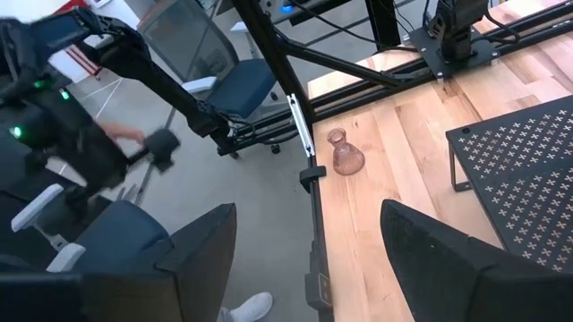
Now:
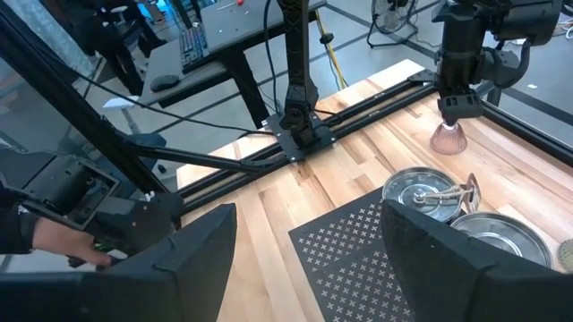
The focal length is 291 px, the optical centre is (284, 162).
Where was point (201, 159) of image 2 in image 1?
[346, 66]
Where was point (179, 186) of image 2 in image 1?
[310, 96]
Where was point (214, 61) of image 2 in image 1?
out of view
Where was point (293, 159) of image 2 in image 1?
[439, 75]
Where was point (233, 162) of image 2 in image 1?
[374, 72]
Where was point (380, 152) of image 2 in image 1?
[560, 71]
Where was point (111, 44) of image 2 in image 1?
out of view
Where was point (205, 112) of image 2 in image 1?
[318, 42]
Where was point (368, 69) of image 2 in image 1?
out of view
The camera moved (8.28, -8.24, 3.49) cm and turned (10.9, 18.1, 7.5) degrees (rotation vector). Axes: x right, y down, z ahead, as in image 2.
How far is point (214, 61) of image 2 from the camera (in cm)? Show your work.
Same point in image 1: out of view, so can't triangulate
Estimated depth ≈ 116.3 cm
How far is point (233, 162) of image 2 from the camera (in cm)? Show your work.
Same point in image 1: (374, 72)
Lens distortion: small
Without the rotation = (374, 72) rotated by (-10.9, -18.1, -7.5) degrees = (270, 128)
Shift in x = 270 - 233 = 37 px
Pixels from centre = 270 - 284 = -14 px
Depth = (focal length * move right - pixels from centre * move ahead) / shift = (291 * 8.28 - (-14) * 3.49) / 37 = (2409.48 - (-48.86)) / 37 = 2458.34 / 37 = 66.4 cm
